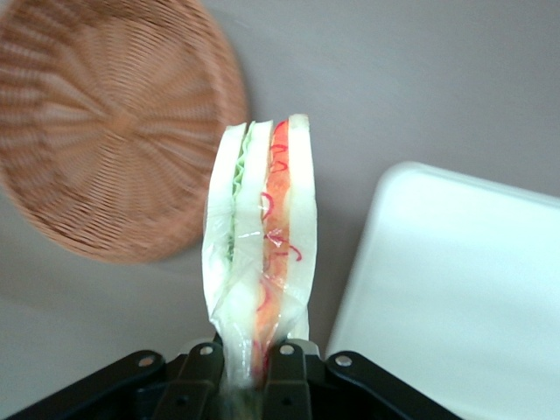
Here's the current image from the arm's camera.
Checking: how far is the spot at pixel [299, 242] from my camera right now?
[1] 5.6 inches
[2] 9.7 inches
[1]
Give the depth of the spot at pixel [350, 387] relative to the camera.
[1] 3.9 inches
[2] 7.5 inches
[1]
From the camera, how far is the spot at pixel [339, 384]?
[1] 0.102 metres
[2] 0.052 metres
[1]
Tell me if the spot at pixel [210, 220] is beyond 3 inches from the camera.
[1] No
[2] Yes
[2]
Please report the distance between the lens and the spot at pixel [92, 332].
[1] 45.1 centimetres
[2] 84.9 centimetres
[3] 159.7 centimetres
[1]
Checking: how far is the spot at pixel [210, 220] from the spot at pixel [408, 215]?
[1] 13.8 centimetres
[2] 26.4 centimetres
[2]
